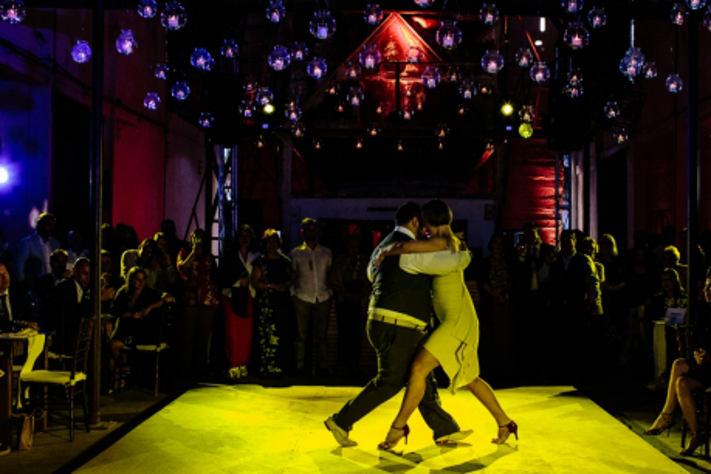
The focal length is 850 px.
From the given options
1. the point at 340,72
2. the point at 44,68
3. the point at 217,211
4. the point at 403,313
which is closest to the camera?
the point at 403,313

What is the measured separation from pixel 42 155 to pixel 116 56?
328cm

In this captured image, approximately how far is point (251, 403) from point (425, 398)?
2.28 metres

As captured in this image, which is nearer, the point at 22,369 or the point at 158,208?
the point at 22,369

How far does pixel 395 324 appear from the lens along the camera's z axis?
5.56 m

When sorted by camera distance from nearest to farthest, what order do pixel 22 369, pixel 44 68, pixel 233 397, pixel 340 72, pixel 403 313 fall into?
pixel 403 313, pixel 22 369, pixel 233 397, pixel 44 68, pixel 340 72

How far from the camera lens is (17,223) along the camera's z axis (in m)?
13.7

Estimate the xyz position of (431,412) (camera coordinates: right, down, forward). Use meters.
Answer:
(0.53, 1.24, 5.92)

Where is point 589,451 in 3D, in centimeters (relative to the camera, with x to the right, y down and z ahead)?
(159, 146, 564)

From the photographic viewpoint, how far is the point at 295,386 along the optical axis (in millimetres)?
8739

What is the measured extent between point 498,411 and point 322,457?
4.04ft

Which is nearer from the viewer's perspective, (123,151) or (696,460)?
(696,460)

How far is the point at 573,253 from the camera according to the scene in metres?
9.80

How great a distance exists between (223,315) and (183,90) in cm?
310

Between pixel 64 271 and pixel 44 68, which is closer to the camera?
pixel 64 271

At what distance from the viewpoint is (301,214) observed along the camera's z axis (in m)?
16.1

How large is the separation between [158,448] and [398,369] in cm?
176

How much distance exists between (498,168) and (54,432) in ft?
41.3

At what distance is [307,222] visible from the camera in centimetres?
936

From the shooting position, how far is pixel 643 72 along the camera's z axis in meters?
8.27

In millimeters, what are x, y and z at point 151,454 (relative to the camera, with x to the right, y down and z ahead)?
(-1349, 1444, 5739)

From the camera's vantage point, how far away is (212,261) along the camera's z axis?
31.3 feet

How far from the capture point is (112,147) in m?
16.1
